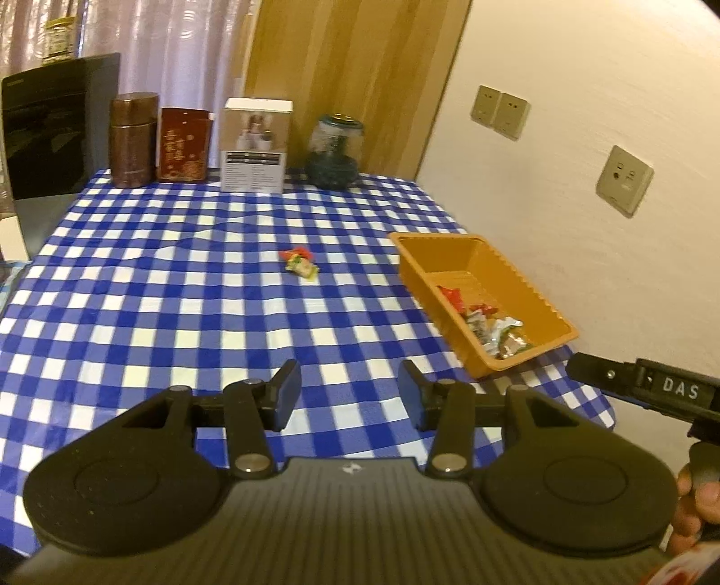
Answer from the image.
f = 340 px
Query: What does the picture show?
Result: A gripper faces a table with a checked cloth, where a few small wrapped items lie near a tray holding more of them, with containers and boxes at the back.
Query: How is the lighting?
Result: Bright and fairly even
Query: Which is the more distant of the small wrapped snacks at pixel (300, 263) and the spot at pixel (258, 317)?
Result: The small wrapped snacks at pixel (300, 263) lies farther out.
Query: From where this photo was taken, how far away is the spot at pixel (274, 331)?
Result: It's about 39.8cm away.
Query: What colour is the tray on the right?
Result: The tray is orange-yellow.
